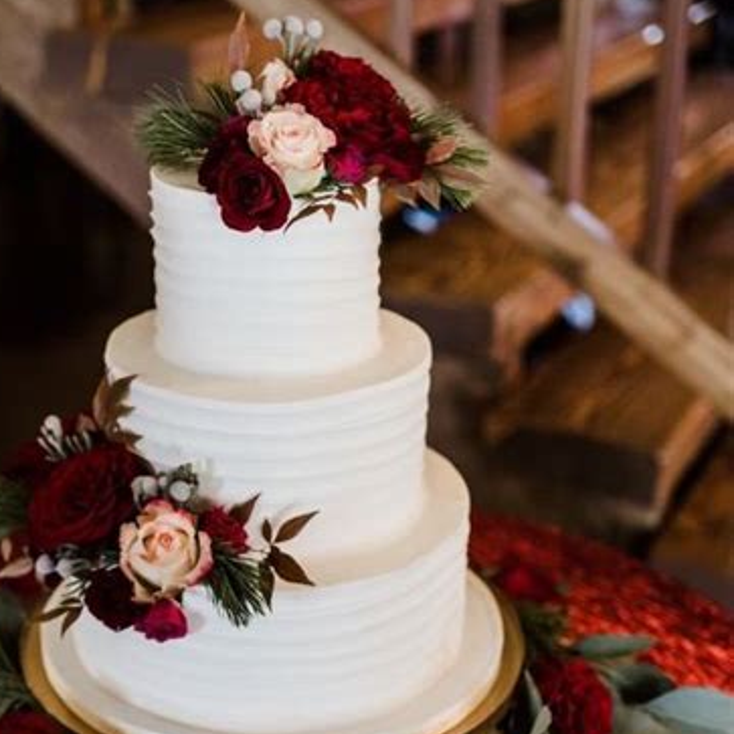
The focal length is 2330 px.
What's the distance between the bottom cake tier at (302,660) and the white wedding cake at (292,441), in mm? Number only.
144
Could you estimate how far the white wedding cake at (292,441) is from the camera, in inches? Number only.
58.5
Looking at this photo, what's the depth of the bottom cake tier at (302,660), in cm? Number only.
151.4
